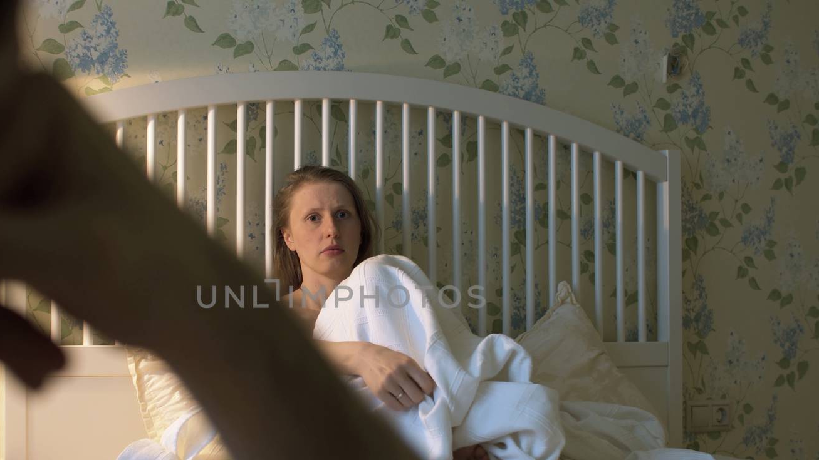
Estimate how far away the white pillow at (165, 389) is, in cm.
187.3
